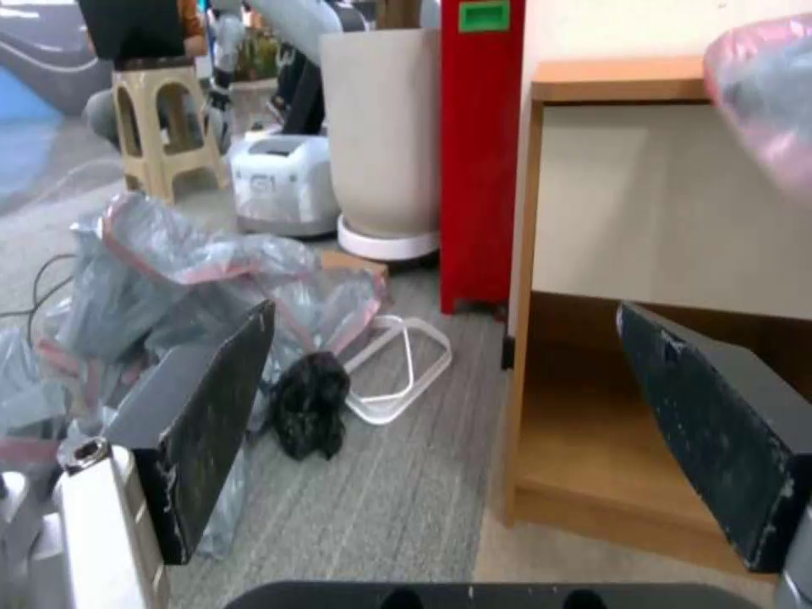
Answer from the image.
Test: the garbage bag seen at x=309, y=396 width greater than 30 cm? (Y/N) N
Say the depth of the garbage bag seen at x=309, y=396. The depth is 68.0 cm.
